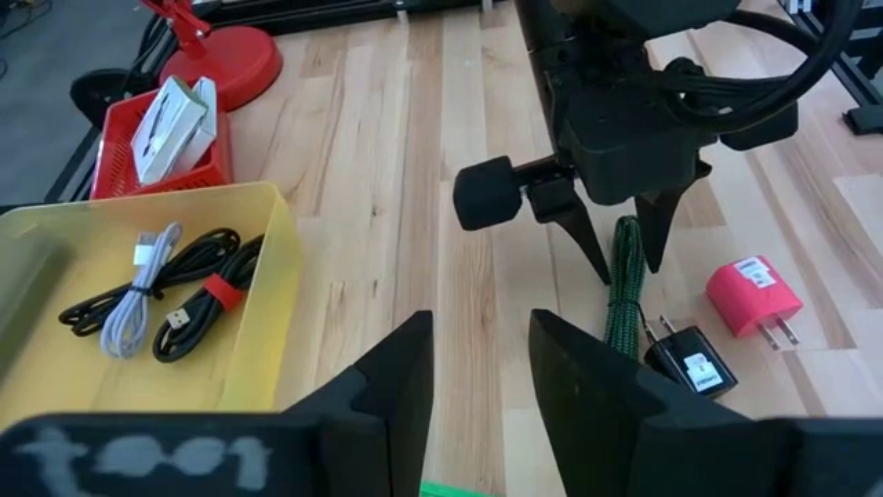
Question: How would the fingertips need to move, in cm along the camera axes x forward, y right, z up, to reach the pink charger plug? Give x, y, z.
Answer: (16.0, 17.9, -1.1)

